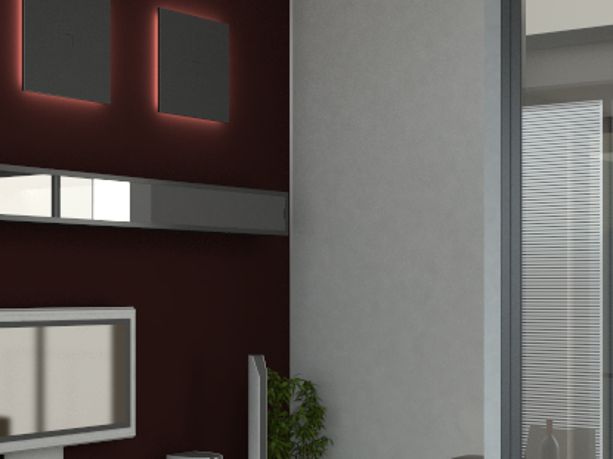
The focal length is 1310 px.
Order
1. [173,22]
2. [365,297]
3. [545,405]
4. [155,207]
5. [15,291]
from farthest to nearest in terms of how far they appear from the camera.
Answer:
[365,297], [173,22], [155,207], [15,291], [545,405]

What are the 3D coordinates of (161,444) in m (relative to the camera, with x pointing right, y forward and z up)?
(-0.94, 8.54, -1.41)

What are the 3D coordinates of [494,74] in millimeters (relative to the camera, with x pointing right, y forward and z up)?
(496, 3462, 409)

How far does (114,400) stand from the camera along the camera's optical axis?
26.1ft

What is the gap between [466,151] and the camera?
8.77 metres

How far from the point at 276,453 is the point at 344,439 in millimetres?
582

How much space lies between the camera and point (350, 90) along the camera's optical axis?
9373mm

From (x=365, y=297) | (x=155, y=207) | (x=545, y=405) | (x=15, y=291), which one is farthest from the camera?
(x=365, y=297)

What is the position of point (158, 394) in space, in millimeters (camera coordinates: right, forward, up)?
(-956, 8527, -1076)

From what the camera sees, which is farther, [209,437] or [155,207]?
[209,437]

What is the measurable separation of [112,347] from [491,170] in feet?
16.0

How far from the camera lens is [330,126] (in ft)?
31.1

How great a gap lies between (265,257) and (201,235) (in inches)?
27.1

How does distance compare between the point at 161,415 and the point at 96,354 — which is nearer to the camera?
the point at 96,354

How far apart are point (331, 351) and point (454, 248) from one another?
4.13 ft

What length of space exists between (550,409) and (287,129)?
6504 mm

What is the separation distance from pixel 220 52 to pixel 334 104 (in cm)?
94

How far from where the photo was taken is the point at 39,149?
25.6ft

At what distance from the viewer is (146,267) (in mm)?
8482

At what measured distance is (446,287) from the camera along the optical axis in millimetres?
8823

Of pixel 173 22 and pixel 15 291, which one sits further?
pixel 173 22

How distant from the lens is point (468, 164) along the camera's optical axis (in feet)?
28.7

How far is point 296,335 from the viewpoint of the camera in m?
9.59
